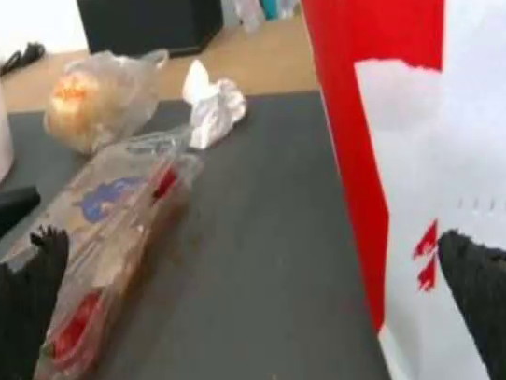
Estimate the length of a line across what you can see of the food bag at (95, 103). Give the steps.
Actual size ≈ 11.9 cm
Edge pixels: (47, 104), (157, 102)
Size in pixels = √((157 - 47)² + (104 - 102)²) = 110 px
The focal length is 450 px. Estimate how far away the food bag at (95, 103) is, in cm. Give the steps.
Distance from the camera = focal length · actual size / size in pixels = 450 · 11.9 / 110 = 48.7 cm
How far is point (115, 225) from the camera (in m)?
0.326
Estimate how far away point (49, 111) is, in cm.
49.7
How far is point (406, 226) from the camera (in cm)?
17.3
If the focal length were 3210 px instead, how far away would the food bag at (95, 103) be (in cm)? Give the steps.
Distance from the camera = focal length · actual size / size in pixels = 3210 · 11.9 / 110 = 347.3 cm
